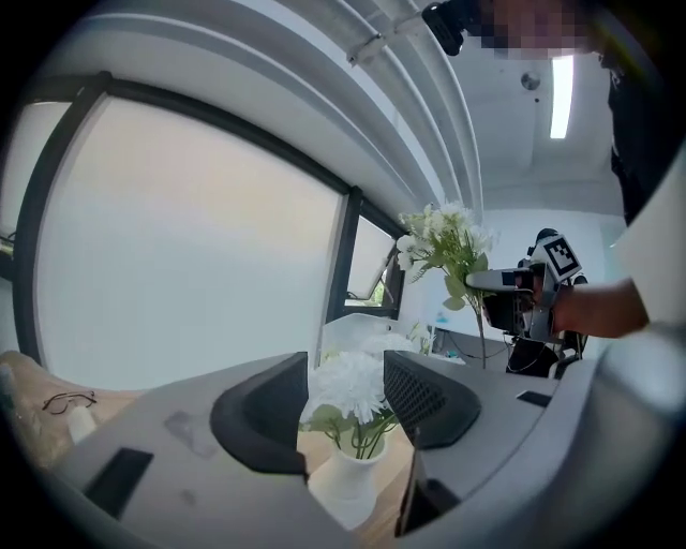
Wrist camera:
How far does the camera sit from point (345, 135)?
(A) 1051 millimeters
(B) 634 millimeters
(C) 1744 millimeters
(B)
How far does the camera sit from point (226, 362)?
(A) 643 millimeters
(B) 969 millimeters
(A)
How far does the camera sit from point (288, 149)?
(A) 368 millimeters
(B) 715 millimeters
(B)
How far does the camera sit from point (367, 183)?
(A) 1004 millimeters
(B) 1437 millimeters
(C) 702 millimeters
(A)
How far does the camera sit from point (495, 278)?
(A) 180 millimeters
(B) 112 millimeters
(A)
How far does the camera sit from point (316, 224)?
(A) 479 millimeters
(B) 977 millimeters
(B)
What's the camera's distance to point (298, 307)?
(A) 537 millimeters
(B) 927 millimeters
(B)
